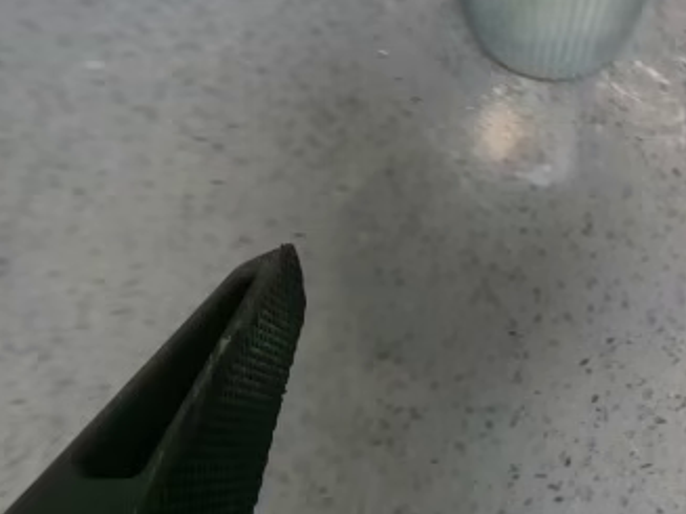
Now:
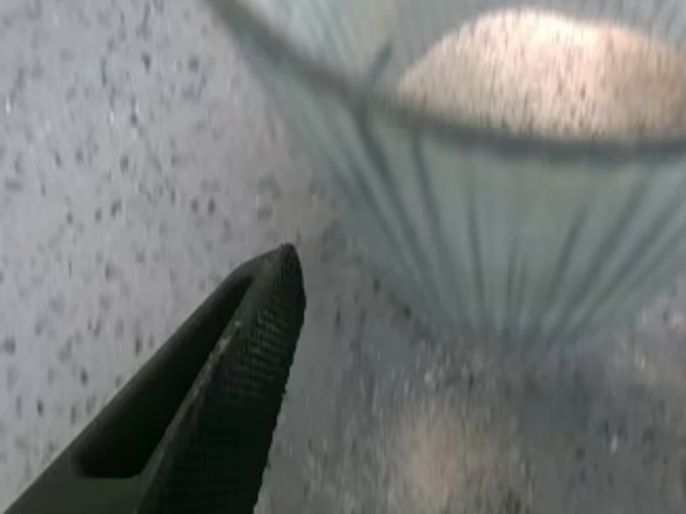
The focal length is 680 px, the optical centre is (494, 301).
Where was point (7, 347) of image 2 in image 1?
[259, 72]
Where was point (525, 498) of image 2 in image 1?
[548, 155]
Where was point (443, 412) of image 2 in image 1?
[504, 110]
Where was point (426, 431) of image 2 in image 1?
[495, 120]
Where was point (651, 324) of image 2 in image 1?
[622, 66]
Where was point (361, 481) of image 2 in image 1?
[459, 144]
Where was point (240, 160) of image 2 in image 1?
out of view
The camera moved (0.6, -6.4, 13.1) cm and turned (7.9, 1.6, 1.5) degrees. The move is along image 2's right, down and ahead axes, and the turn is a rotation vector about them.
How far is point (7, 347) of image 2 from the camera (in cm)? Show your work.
Match in image 1: (259, 72)
Lens distortion: small
Without the rotation = (259, 72) rotated by (-7.9, -1.6, -1.5) degrees = (242, 177)
Shift in x = 242 - 7 = 235 px
Pixels from centre = 242 - 494 = -252 px
Depth = (focal length × move right - pixels from centre × move ahead) / shift = (680 × 0.6 - (-252) × 13.1) / 235 = (408 - (-3301.2)) / 235 = 3709.2 / 235 = 15.8 cm
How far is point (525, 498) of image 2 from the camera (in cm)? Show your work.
Match in image 1: (548, 155)
Lens distortion: small
Without the rotation = (548, 155) rotated by (-7.9, -1.6, -1.5) degrees = (525, 250)
Shift in y = 250 - 498 = -248 px
Pixels from centre = 250 - 301 = -51 px
Depth = (focal length × move down - pixels from centre × move ahead) / shift = (680 × (-6.4) - (-51) × 13.1) / (-248) = (-4352 - (-668.1)) / (-248) = -3683.9 / (-248) = 14.9 cm
